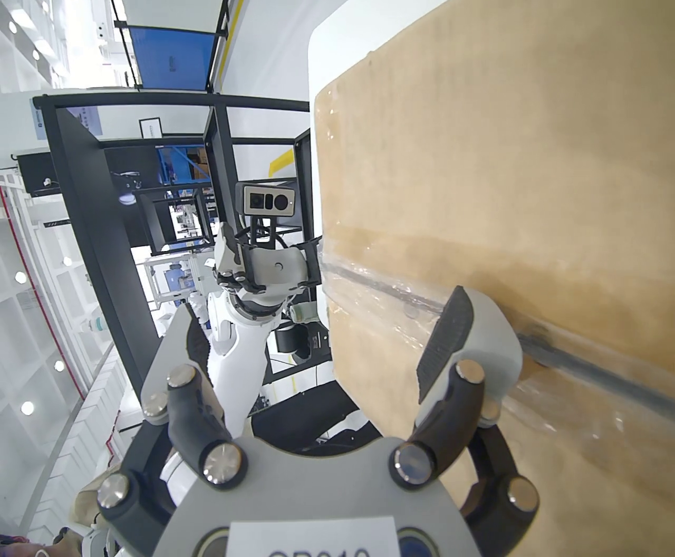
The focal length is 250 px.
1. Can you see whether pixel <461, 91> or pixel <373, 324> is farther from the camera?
pixel <373, 324>
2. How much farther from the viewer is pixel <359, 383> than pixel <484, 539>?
154 mm
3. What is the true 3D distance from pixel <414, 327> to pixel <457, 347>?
60 mm
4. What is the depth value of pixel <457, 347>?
79 mm
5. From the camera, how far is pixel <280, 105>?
640 mm
